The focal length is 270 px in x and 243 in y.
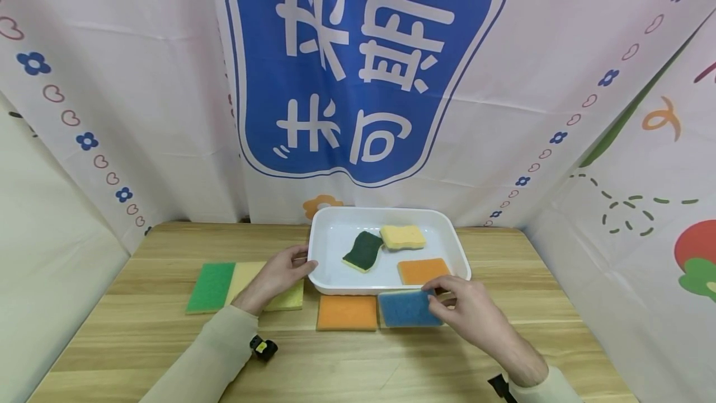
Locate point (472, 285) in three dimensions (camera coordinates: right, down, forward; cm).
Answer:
(16.3, 14.4, 41.7)

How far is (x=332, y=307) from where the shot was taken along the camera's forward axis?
54.4 cm

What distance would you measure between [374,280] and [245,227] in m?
0.367

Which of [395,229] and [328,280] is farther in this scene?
[395,229]

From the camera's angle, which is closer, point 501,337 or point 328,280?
point 501,337

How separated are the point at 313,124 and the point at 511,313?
2.005ft

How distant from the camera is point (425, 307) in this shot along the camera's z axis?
1.548 feet

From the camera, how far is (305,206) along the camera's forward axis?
0.676 meters

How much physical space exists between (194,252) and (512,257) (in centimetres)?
79.6

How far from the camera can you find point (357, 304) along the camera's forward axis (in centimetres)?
55.3

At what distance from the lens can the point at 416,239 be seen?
0.697 metres

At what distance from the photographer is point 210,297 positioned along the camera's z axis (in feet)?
1.737

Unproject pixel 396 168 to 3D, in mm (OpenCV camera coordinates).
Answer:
(69, -85, 613)

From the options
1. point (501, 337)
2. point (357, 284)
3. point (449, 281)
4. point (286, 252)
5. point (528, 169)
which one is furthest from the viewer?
point (528, 169)

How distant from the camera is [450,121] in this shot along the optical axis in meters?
0.528

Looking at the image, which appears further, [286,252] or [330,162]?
[330,162]

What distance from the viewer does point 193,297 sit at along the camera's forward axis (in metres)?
0.525

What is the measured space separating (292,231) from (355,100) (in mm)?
407

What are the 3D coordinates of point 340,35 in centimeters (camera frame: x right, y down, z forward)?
(-3.7, -26.0, 37.7)

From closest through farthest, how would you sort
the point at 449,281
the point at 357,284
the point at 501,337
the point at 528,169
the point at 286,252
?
the point at 501,337, the point at 449,281, the point at 286,252, the point at 357,284, the point at 528,169

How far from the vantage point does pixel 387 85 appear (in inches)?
18.64

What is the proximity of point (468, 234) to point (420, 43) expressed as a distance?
568 mm

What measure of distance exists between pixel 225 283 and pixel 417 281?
1.351 feet
